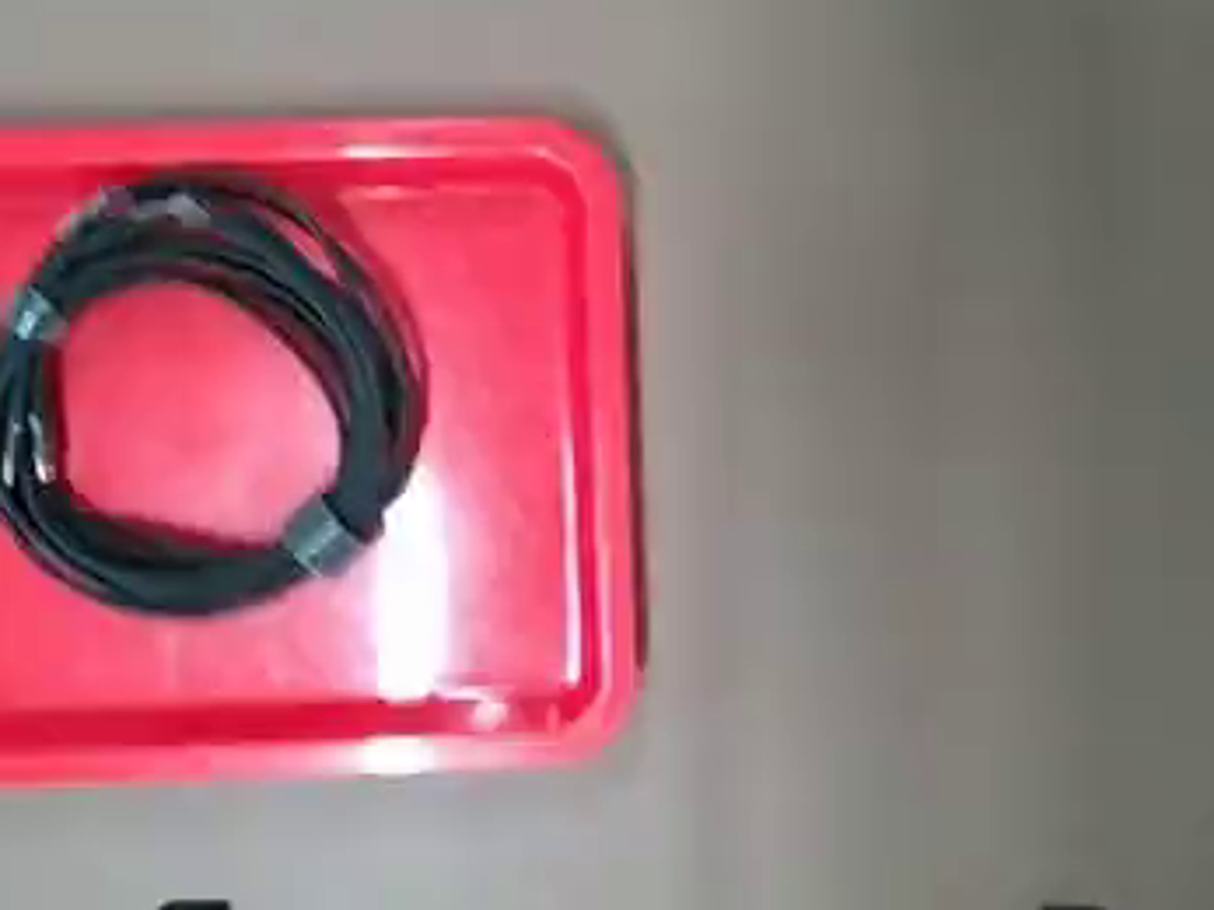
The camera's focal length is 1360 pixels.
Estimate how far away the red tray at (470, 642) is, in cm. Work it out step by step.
Real size ~ 26.4 cm
Opposite edges: (197, 127), (217, 774)
Size in pixels = sqrt((217 - 197)**2 + (774 - 127)**2) = 647 px
Depth = focal length * real size / size in pixels = 1360 * 26.4 / 647 = 55.5 cm
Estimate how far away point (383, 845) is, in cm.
59.4
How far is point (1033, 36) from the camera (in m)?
0.57
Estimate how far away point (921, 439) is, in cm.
58.7
